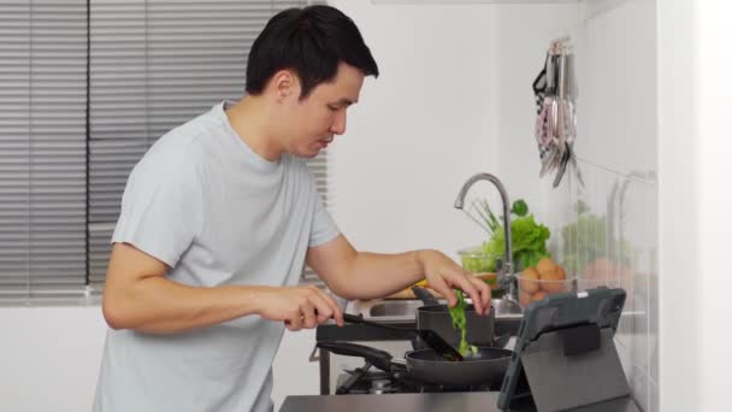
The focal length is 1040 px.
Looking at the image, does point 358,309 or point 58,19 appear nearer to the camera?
point 358,309

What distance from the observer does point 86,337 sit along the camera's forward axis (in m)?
3.79

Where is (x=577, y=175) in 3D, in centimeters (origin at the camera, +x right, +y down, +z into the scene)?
(52, -8, 258)

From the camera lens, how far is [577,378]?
1.75 meters

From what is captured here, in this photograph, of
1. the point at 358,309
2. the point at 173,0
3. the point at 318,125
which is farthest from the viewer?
the point at 173,0

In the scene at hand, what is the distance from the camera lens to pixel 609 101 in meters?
2.10

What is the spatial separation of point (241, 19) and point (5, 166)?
1.03 meters

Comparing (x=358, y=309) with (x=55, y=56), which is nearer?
(x=358, y=309)

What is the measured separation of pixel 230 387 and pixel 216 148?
0.42 metres

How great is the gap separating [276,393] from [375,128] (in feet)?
3.34

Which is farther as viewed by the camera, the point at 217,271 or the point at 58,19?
the point at 58,19

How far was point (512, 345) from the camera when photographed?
2383mm

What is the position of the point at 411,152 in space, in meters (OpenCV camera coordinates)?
(0.16, -0.19, 3.73)

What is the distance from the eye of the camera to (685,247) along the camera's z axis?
1454 millimetres

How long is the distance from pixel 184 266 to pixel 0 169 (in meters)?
2.33

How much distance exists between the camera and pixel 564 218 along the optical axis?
2.87 meters

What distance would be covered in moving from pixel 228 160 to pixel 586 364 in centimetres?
70

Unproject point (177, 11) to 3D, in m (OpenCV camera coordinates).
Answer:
(-0.69, -0.71, 3.80)

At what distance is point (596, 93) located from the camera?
227cm

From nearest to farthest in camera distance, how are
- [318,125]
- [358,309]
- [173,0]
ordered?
[318,125] < [358,309] < [173,0]

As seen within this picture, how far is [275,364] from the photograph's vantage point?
3756 millimetres

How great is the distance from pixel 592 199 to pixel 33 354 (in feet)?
7.59

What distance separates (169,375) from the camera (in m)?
1.79
